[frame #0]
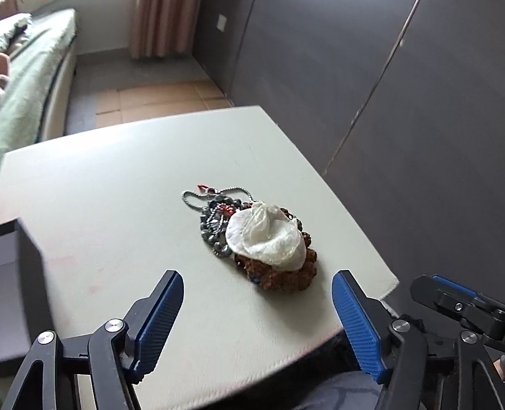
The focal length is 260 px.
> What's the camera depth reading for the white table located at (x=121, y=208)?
24.7 cm
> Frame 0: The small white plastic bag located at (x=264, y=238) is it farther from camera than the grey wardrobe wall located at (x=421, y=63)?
no
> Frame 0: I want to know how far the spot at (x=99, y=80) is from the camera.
117.1 cm
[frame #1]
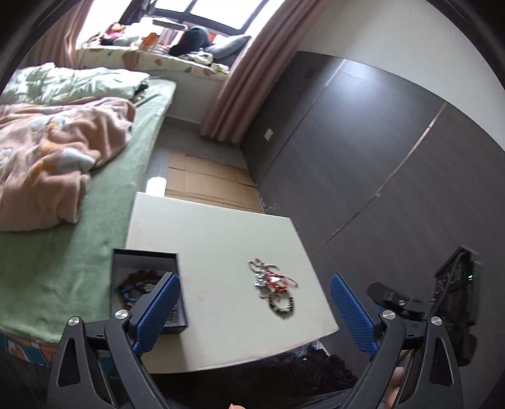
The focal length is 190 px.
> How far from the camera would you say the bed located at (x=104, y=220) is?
29.1 cm
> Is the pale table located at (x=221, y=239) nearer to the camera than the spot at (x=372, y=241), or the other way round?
the pale table located at (x=221, y=239)
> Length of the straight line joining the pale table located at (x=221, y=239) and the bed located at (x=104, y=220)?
25.2 cm
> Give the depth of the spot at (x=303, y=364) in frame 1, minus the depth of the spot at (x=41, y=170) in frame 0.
34.2 cm
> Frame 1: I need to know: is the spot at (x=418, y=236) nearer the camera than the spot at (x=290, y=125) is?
yes
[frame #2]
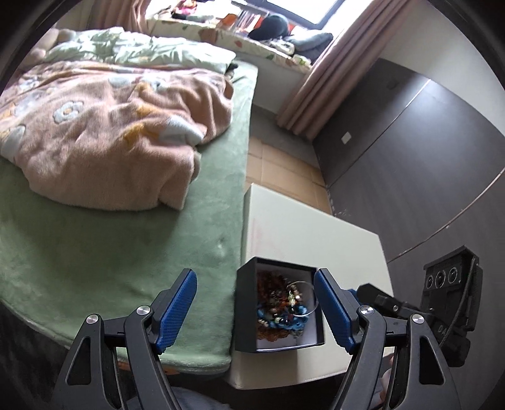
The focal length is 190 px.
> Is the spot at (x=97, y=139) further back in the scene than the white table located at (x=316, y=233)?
no
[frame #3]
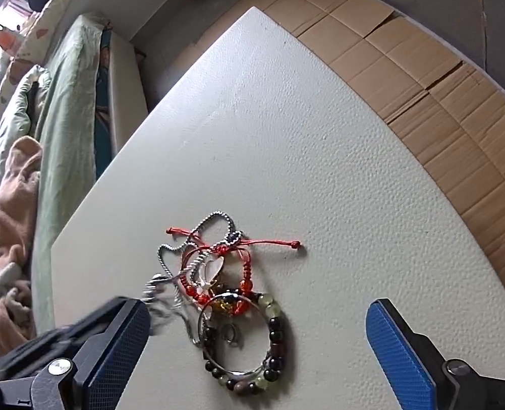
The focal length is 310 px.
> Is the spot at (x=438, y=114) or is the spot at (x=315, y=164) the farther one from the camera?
the spot at (x=438, y=114)
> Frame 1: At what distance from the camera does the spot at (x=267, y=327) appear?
31.6 cm
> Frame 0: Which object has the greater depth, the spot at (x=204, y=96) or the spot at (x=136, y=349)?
the spot at (x=204, y=96)
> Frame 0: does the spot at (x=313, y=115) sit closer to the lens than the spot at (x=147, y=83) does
yes
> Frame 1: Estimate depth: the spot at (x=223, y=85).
137.1 cm
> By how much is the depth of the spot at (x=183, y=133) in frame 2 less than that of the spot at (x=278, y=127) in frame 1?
106.3 cm
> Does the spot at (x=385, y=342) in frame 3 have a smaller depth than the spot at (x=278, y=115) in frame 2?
yes
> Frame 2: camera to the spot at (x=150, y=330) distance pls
6.4 cm
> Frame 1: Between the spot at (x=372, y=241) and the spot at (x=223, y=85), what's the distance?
159.9 cm
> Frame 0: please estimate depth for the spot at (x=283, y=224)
23.7 cm
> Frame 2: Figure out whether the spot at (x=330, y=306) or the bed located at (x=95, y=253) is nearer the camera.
the spot at (x=330, y=306)
